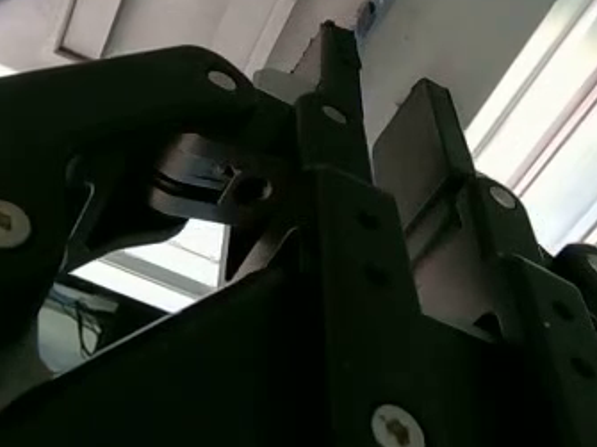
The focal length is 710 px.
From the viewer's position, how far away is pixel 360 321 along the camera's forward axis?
0.258ft

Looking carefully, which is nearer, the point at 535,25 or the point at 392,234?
the point at 392,234

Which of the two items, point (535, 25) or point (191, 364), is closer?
point (191, 364)

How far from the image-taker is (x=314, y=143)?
0.11m

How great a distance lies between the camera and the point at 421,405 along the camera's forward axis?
7.3 centimetres

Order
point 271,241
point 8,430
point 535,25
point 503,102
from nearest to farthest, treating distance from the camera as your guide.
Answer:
1. point 8,430
2. point 271,241
3. point 535,25
4. point 503,102

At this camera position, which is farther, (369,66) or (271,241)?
(369,66)

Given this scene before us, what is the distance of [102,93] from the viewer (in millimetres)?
98

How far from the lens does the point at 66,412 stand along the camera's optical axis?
0.06 metres

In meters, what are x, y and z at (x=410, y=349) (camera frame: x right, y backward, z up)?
(0.012, -0.079, -0.014)

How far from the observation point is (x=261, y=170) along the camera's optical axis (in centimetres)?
11.0

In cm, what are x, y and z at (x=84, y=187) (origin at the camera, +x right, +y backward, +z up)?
(-2.8, -9.4, 0.5)

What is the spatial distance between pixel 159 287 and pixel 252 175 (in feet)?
0.66

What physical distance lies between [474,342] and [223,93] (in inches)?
2.09

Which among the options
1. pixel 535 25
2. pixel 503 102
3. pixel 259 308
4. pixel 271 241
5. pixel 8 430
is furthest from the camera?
pixel 503 102

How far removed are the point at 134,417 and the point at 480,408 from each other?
0.04 metres

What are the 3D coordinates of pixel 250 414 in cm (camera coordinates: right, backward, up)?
(-0.5, -7.2, -1.8)

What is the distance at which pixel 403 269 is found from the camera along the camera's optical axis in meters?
0.09

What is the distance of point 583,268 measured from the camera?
12.2 centimetres

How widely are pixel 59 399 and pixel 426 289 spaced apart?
7.8 centimetres

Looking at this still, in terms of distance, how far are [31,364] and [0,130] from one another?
2.8 cm

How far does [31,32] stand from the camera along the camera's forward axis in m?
0.23
